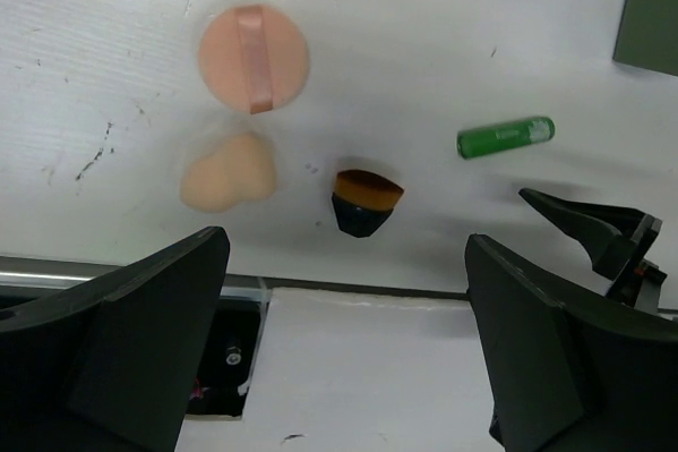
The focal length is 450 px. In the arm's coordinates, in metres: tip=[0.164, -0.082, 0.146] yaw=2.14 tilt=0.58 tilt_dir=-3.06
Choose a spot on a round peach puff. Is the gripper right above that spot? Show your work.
Round peach puff: pixel (252, 57)
Spot straight below the gripper: (287, 135)
Offset right in the picture ≈ -0.018 m
Offset up in the picture ≈ 0.047 m
Picture right, in the arm's axes = (cos(yaw), sin(yaw)) = (cos(2.14), sin(2.14)) = (-0.539, 0.842)
Picture up, in the arm's axes = (-sin(yaw), cos(yaw)) = (-0.842, -0.539)
Move = offset right * picture right + offset up * picture up = -0.018 * (-0.539, 0.842) + 0.047 * (-0.842, -0.539) = (-0.030, -0.040) m
New position = tip + move = (0.164, -0.082) + (-0.030, -0.040) = (0.134, -0.122) m
Length of the move = sqrt((-0.030)^2 + (-0.040)^2) = 0.050 m
Lined up (within 0.02 m)? 0.050 >= 0.02, so no
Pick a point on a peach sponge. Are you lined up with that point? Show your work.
Peach sponge: pixel (228, 175)
Spot straight below the gripper: (287, 135)
Offset right in the picture ≈ -0.037 m
Offset up in the picture ≈ -0.012 m
Picture right, in the arm's axes = (cos(yaw), sin(yaw)) = (cos(2.14), sin(2.14)) = (-0.539, 0.842)
Picture up, in the arm's axes = (-sin(yaw), cos(yaw)) = (-0.842, -0.539)
Move = offset right * picture right + offset up * picture up = -0.037 * (-0.539, 0.842) + (-0.012) * (-0.842, -0.539) = (0.030, -0.025) m
New position = tip + move = (0.164, -0.082) + (0.030, -0.025) = (0.194, -0.107) m
Length of the move = sqrt(0.030^2 + (-0.025)^2) = 0.039 m
Lined up (within 0.02 m)? 0.039 >= 0.02, so no
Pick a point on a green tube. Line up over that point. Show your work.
Green tube: pixel (505, 137)
Spot straight below the gripper: (287, 135)
Offset right in the picture ≈ 0.144 m
Offset up in the picture ≈ -0.008 m
Picture right, in the arm's axes = (cos(yaw), sin(yaw)) = (cos(2.14), sin(2.14)) = (-0.539, 0.842)
Picture up, in the arm's axes = (-sin(yaw), cos(yaw)) = (-0.842, -0.539)
Move = offset right * picture right + offset up * picture up = 0.144 * (-0.539, 0.842) + (-0.008) * (-0.842, -0.539) = (-0.071, 0.126) m
New position = tip + move = (0.164, -0.082) + (-0.071, 0.126) = (0.093, 0.044) m
Length of the move = sqrt((-0.071)^2 + 0.126^2) = 0.145 m
Already lined up (within 0.02 m)? 0.145 >= 0.02, so no
